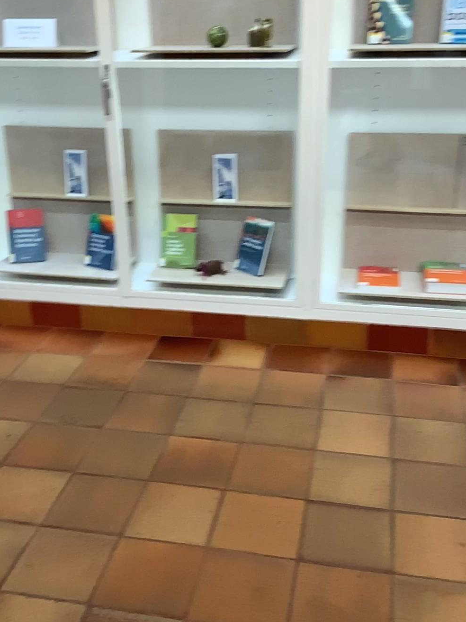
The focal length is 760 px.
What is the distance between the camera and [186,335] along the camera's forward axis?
326 centimetres

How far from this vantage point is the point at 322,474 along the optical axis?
239 cm

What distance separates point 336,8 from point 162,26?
2.32 ft

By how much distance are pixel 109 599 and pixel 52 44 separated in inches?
88.5

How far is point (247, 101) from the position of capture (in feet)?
10.5

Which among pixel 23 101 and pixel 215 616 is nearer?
pixel 215 616

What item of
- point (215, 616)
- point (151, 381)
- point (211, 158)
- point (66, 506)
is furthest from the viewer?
point (211, 158)

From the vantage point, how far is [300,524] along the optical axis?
2179 mm

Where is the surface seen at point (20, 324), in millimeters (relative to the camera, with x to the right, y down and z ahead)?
(-948, 62, 3352)

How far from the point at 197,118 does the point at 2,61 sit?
0.87 m

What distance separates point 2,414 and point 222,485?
0.91 meters

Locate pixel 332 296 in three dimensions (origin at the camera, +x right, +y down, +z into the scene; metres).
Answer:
(0.43, -0.06, 3.27)

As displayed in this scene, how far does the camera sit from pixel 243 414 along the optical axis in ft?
8.90

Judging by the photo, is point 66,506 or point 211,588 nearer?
point 211,588

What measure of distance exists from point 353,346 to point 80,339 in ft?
3.82

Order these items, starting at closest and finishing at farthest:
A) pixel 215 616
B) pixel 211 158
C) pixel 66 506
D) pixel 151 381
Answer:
1. pixel 215 616
2. pixel 66 506
3. pixel 151 381
4. pixel 211 158

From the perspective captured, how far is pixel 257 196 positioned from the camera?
132 inches

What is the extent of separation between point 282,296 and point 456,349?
2.44 ft

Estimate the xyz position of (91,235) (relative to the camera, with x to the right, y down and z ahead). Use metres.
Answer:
(-0.61, -0.32, 3.25)

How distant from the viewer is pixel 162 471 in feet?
7.93

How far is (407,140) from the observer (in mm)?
3150

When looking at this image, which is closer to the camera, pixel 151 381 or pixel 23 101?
pixel 151 381

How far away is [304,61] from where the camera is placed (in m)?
3.07
